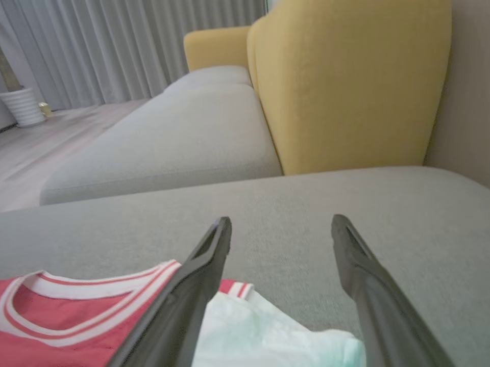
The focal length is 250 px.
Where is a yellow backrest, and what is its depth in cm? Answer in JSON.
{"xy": [348, 64], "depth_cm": 42.2}
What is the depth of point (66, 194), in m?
0.535
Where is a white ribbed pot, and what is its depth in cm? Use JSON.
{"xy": [19, 101], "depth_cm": 249.8}
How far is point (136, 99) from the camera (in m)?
3.365
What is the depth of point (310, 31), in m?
0.406
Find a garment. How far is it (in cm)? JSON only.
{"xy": [40, 319], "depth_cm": 19.6}
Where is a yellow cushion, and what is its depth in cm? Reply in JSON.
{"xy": [214, 46], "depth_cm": 242.1}
